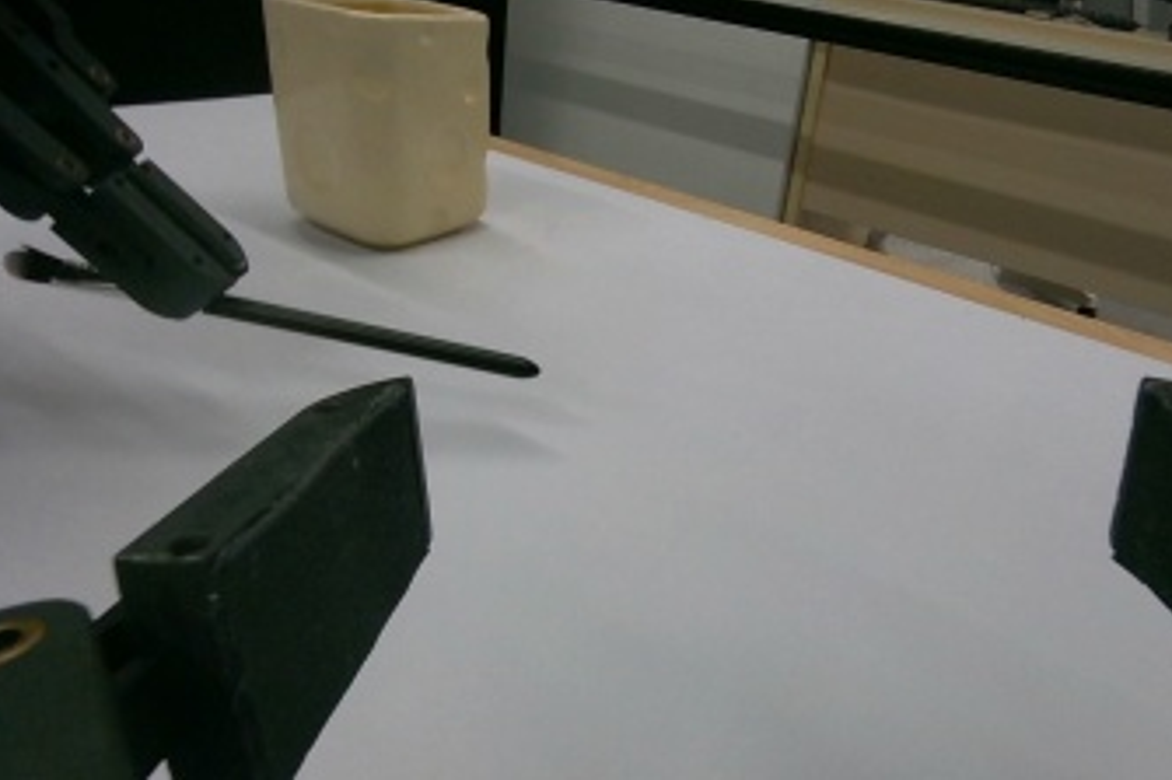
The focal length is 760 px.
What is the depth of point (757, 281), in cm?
40.7
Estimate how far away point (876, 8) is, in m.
1.355
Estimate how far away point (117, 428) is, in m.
0.232
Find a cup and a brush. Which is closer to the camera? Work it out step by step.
Cup: at (379, 92), depth ~ 33.6 cm
Brush: at (442, 351), depth ~ 25.2 cm
Comparison: 25.2 < 33.6
Closer to the camera: brush
